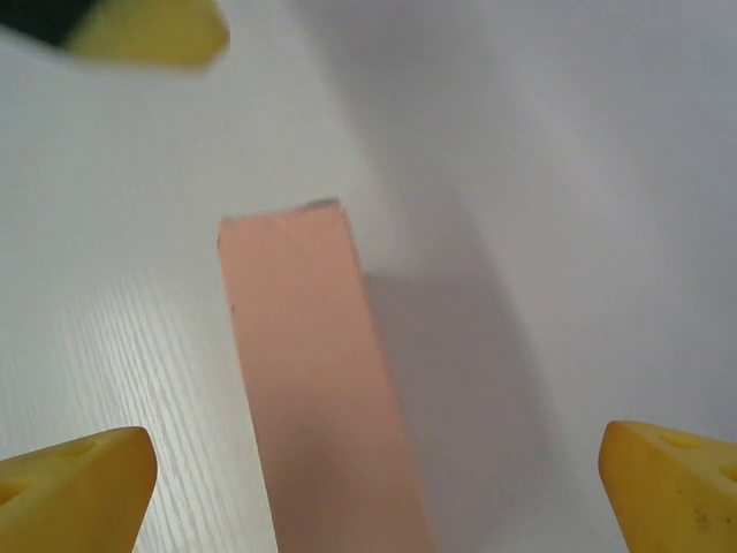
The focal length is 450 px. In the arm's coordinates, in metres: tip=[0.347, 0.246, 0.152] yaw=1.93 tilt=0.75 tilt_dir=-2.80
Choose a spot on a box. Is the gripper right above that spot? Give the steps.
Box: at (311, 392)
Spot straight below the gripper: (374, 439)
Offset right in the image ≈ -0.017 m
Offset up in the image ≈ 0.012 m
Image right, in the arm's axes = (cos(yaw), sin(yaw)) = (cos(1.93), sin(1.93)) = (-0.352, 0.936)
Image up, in the arm's axes = (-sin(yaw), cos(yaw)) = (-0.936, -0.352)
Move = offset right × image right + offset up × image up = -0.017 × (-0.352, 0.936) + 0.012 × (-0.936, -0.352) = (-0.005, -0.020) m
Goal = tip + move = (0.347, 0.246) + (-0.005, -0.020) = (0.342, 0.226) m
Distance to move = √((-0.005)² + (-0.020)²) = 0.021 m
Lined up (within 0.02 m)? 0.021 ≥ 0.02, so no
